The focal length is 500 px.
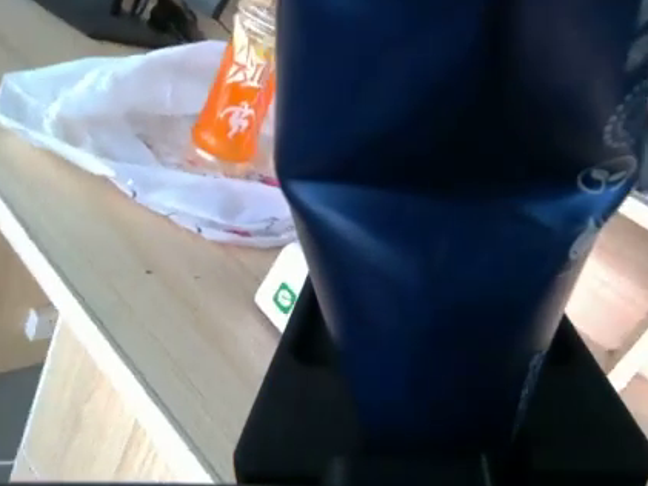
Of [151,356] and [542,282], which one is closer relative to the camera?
[542,282]

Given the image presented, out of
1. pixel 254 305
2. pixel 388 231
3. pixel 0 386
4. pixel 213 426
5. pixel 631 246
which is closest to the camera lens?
pixel 388 231

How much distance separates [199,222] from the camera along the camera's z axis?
1.376 ft

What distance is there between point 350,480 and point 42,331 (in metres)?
1.433

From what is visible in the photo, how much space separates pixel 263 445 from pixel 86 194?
15.72 inches

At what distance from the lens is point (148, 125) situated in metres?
0.563

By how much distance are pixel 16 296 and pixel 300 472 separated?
1.348m

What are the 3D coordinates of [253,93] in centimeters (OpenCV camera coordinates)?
(-7.1, -15.3, 52.2)

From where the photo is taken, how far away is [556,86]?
0.137 feet

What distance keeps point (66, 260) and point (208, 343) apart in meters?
0.110

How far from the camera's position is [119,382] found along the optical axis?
29.3 cm

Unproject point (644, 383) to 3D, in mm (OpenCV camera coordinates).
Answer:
(344, 152, 511)

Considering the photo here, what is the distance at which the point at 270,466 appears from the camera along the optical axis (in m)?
0.068

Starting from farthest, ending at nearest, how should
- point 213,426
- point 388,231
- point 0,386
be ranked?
point 0,386, point 213,426, point 388,231

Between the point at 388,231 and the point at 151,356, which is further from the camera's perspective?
the point at 151,356

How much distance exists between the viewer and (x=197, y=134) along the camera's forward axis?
0.551 meters

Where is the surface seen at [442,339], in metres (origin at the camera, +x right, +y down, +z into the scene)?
(0.013, 0.011, 0.055)

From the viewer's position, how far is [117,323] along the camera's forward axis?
0.318 m

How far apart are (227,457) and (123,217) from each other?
222mm

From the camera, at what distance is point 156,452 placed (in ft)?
0.922

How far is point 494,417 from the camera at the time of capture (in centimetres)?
6.1

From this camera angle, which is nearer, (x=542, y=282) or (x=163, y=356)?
(x=542, y=282)
